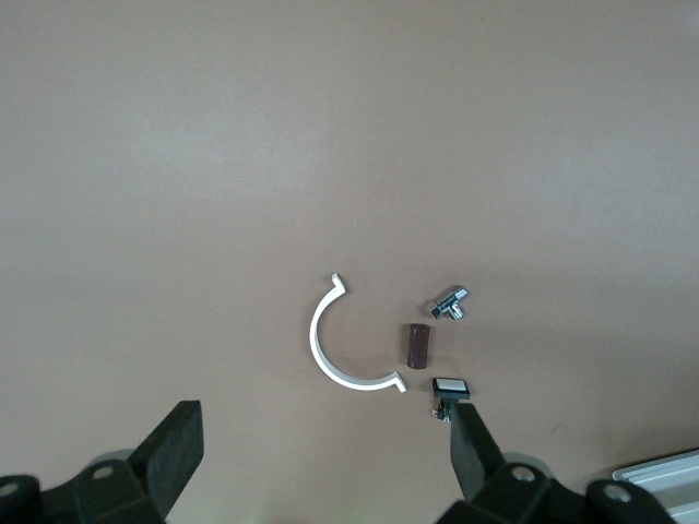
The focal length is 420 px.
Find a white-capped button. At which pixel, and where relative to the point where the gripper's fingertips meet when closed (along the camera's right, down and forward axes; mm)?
(449, 390), offset (150, 116, 446)

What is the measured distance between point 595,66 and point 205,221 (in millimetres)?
582

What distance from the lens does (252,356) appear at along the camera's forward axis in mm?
644

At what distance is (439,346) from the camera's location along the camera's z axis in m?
0.631

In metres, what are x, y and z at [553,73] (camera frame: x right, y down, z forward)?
(0.271, -0.262, 0.569)

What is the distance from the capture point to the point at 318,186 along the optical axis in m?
0.603

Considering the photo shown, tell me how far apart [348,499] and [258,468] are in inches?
6.03

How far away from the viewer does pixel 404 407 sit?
64.8 centimetres

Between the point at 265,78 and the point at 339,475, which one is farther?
the point at 339,475

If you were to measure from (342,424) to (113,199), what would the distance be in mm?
482

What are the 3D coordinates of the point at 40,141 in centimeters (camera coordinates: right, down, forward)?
(-45.2, -18.2, 60.7)

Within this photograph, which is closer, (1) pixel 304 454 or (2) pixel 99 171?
(2) pixel 99 171

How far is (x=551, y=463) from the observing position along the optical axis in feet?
2.144

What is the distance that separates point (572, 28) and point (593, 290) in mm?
361

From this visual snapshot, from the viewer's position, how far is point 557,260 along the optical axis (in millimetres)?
606

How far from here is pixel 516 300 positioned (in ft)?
2.025

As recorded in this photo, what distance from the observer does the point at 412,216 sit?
0.605 metres
